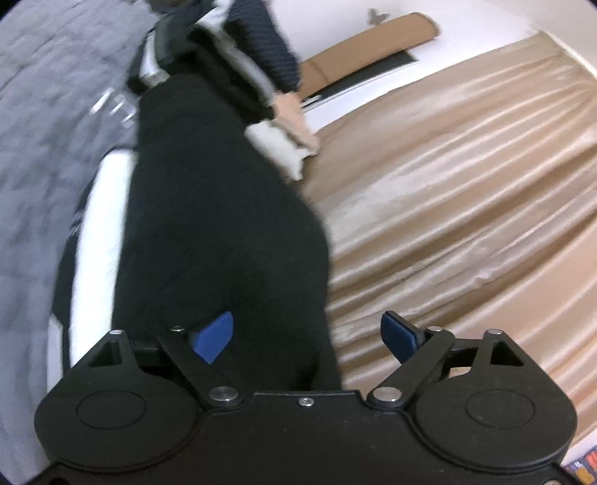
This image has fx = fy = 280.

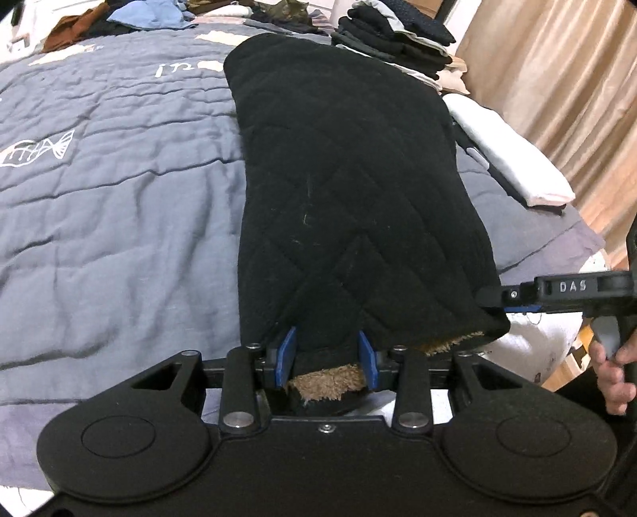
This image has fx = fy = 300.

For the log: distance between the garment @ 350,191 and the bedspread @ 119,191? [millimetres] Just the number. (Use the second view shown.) 187
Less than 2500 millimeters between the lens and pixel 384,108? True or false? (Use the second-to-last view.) true
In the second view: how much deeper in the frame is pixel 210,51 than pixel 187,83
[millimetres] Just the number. 149
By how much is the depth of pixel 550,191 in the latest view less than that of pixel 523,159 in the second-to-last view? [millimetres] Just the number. 441
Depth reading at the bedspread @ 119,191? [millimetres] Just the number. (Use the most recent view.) 197
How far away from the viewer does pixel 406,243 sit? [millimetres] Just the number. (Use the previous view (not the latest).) 1009
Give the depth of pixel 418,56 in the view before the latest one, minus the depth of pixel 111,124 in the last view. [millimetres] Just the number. 1063
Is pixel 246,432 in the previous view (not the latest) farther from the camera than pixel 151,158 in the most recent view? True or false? false
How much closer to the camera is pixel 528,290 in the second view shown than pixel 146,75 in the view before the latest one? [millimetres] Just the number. 154
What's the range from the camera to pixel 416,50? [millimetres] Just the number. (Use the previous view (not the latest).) 1344
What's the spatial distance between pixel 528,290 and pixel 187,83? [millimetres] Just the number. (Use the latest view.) 501
